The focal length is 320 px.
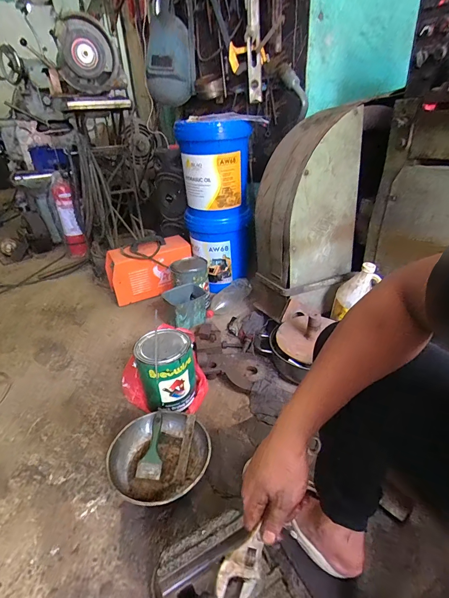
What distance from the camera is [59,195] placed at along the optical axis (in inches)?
81.84

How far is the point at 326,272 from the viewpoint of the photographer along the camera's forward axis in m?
1.21

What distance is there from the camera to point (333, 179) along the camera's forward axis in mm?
1104

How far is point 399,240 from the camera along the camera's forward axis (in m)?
1.07

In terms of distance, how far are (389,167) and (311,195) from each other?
24.7 cm

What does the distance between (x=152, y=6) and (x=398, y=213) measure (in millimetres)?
1855

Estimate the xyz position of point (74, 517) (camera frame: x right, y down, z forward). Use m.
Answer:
(-0.347, 0.504, 0.732)

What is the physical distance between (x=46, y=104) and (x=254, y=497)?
2875 mm

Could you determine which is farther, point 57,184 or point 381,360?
point 57,184

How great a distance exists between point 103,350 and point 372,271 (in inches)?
41.71

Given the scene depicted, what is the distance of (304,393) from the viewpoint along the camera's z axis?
1.187 ft

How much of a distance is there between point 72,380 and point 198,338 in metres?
0.47

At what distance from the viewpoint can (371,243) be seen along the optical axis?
1146 mm

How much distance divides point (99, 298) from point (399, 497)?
4.942 ft

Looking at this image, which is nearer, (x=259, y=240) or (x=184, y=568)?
(x=184, y=568)

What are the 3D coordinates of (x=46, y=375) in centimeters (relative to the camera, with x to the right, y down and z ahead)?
(-65.8, 28.5, 117.4)

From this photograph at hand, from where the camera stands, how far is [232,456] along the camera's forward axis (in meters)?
0.84

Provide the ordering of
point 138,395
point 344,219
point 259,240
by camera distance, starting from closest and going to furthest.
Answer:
point 138,395 → point 344,219 → point 259,240

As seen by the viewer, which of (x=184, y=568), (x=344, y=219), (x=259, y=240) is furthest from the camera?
(x=259, y=240)

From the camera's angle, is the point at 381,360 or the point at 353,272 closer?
the point at 381,360

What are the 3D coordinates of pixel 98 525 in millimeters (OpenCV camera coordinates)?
(-283, 510, 713)

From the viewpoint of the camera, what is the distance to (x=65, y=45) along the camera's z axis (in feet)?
4.22

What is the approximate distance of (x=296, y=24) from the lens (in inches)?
60.21
